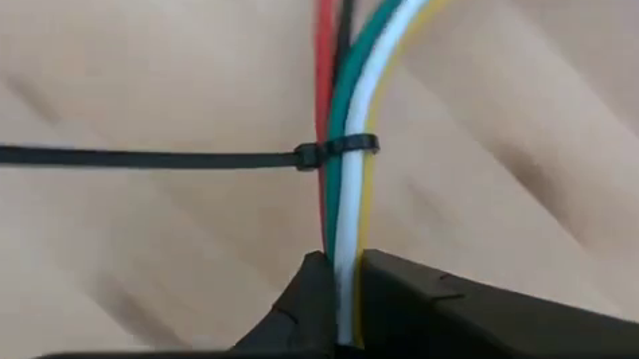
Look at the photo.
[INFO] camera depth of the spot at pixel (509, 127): 0.163 m
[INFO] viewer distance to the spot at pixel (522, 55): 0.162 m
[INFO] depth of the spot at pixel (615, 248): 0.172 m
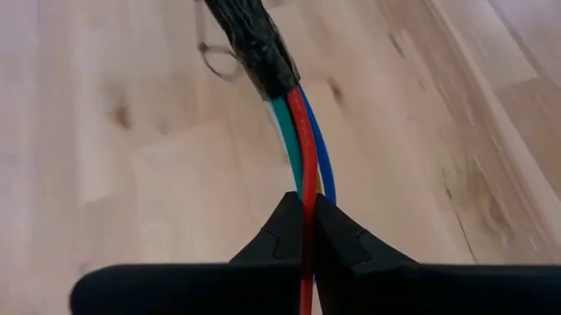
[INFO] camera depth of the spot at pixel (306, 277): 0.089 m
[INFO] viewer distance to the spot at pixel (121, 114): 0.250 m
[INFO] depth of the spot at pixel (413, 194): 0.220 m
